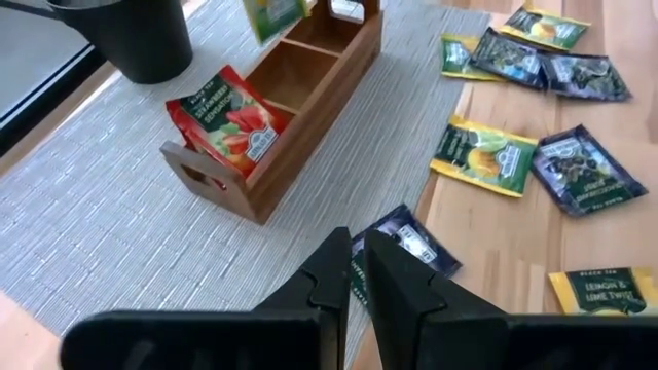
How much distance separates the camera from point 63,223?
0.285 m

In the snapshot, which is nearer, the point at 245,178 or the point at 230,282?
the point at 245,178

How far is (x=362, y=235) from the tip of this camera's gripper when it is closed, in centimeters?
14.8

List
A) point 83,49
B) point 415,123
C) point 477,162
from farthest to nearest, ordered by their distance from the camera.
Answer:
1. point 83,49
2. point 415,123
3. point 477,162

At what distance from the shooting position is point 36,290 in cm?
25.5

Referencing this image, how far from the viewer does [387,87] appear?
34.7 centimetres

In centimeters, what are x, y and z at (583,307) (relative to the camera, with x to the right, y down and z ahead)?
(16.8, 8.0, 22.0)

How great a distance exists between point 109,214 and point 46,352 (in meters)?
0.108

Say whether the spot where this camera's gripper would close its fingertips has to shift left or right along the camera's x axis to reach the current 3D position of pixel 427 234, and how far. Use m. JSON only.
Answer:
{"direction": "right", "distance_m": 0.063}

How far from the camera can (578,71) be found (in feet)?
1.100

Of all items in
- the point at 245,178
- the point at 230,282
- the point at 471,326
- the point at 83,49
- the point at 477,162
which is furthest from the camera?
the point at 83,49

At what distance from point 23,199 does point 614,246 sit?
49.6 centimetres

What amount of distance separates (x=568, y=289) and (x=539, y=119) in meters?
0.163

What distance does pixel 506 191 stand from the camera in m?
0.271

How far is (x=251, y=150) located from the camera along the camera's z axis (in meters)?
0.258

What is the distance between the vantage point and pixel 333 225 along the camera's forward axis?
26.8 cm

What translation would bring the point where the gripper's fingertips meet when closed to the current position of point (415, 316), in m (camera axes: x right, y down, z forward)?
(0.005, 0.004, -0.049)

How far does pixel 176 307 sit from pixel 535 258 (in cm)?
26.5

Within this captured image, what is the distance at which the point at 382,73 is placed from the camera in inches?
14.15

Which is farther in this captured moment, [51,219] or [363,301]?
[51,219]

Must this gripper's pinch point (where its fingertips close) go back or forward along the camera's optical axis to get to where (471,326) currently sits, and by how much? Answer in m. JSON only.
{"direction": "back", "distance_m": 0.066}

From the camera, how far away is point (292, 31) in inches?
13.10

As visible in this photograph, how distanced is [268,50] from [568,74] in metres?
0.299

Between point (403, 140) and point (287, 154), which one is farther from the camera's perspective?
point (403, 140)

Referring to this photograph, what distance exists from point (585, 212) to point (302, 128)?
23.1 centimetres

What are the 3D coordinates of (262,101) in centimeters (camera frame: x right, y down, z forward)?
(-5.7, -7.1, 27.4)

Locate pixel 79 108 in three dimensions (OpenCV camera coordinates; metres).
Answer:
(-0.278, -0.088, 0.364)
